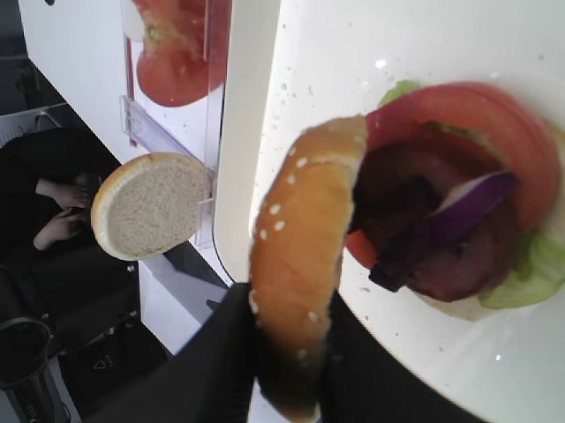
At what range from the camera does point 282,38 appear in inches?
8.90

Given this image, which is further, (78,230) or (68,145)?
(78,230)

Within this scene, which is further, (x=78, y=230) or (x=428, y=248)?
(x=78, y=230)

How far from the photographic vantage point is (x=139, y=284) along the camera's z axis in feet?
1.529

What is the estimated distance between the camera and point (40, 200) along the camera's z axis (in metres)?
1.750

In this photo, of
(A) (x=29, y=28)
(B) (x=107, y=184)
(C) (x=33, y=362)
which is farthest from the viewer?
(A) (x=29, y=28)

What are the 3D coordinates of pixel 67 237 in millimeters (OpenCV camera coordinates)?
(-885, 160, 1769)

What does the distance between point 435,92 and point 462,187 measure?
0.035 metres

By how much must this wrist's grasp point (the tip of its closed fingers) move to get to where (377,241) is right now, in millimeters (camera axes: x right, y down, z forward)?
(36, -17, 46)

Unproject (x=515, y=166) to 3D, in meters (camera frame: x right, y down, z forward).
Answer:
(0.069, -0.010, 0.130)

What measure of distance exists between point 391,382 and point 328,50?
16.7 cm

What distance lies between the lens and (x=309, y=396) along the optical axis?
9.8 cm

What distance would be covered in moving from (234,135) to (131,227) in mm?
102

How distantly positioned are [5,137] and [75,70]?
1678 mm

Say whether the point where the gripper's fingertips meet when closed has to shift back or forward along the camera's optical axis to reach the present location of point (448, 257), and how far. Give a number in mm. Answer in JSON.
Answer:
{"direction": "forward", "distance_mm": 21}

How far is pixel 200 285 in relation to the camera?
1.541 ft

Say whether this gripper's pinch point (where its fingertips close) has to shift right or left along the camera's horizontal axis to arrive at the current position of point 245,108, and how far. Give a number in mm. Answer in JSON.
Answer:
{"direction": "left", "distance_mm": 22}

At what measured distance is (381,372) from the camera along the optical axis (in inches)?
2.99

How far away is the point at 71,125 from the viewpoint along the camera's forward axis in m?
1.663

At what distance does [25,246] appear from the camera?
1.725 metres

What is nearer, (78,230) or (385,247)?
(385,247)

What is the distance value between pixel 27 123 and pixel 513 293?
220.5cm

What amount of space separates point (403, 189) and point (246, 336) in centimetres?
7.8

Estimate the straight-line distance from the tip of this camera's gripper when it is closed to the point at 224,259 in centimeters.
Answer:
18.8

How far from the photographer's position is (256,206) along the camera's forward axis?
0.293 metres

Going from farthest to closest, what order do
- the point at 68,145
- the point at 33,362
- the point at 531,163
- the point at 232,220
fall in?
the point at 68,145 > the point at 33,362 > the point at 232,220 > the point at 531,163

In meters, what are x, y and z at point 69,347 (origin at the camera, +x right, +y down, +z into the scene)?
(-0.227, 0.158, 0.459)
